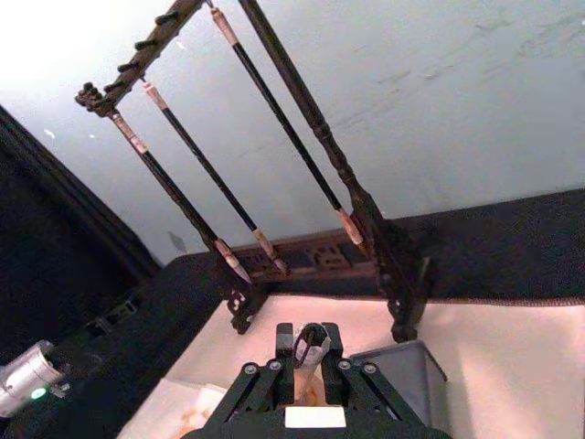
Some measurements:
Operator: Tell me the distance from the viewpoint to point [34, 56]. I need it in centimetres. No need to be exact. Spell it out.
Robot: seventy-two centimetres
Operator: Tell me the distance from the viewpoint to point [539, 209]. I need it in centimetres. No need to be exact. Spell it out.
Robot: thirty-seven centimetres
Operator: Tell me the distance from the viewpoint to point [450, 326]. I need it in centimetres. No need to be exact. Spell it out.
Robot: thirty-two centimetres
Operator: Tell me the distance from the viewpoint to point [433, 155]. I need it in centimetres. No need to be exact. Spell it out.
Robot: forty-two centimetres
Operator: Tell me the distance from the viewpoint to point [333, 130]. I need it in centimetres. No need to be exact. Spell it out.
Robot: forty-seven centimetres
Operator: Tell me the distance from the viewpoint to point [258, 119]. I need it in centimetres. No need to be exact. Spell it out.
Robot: fifty-three centimetres
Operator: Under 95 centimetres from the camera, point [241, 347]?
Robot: yes
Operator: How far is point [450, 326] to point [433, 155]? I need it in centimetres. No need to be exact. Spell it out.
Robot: twenty centimetres
